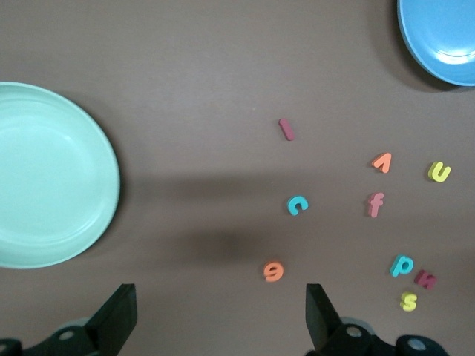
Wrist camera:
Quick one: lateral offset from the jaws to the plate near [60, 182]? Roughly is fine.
Left 19 cm
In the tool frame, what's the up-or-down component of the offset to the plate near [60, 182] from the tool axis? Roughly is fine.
Up 5 cm
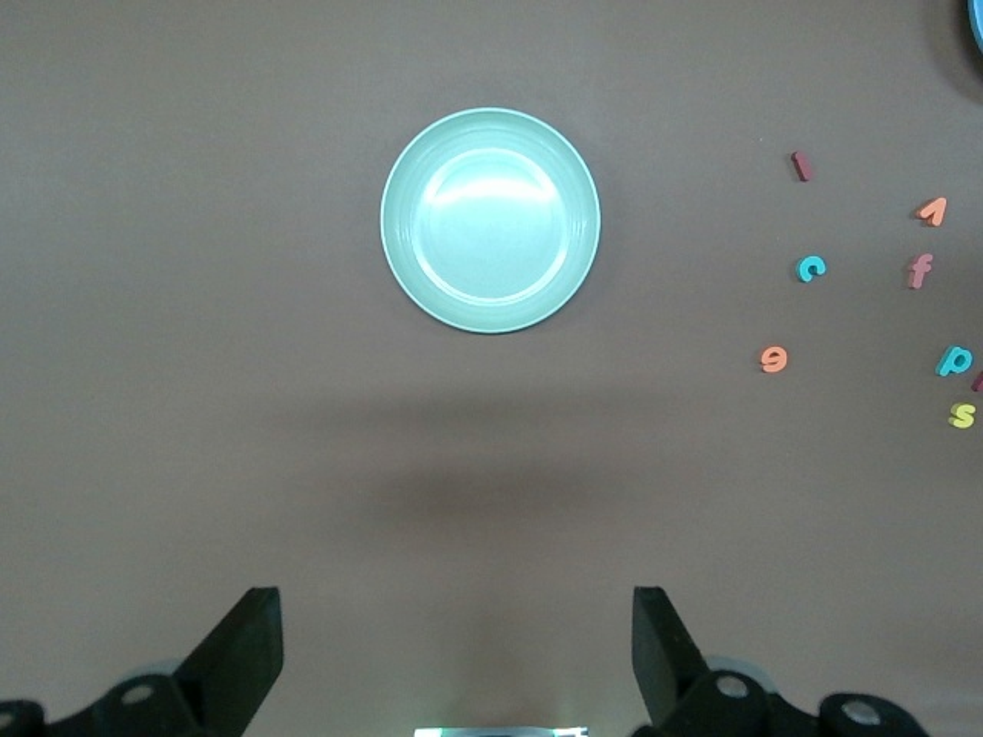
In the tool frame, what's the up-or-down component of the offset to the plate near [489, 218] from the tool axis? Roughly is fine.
Up 17 cm
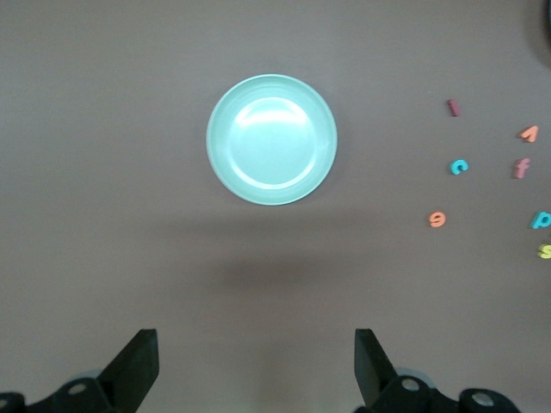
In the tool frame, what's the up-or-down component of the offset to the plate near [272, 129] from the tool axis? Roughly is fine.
Up 16 cm
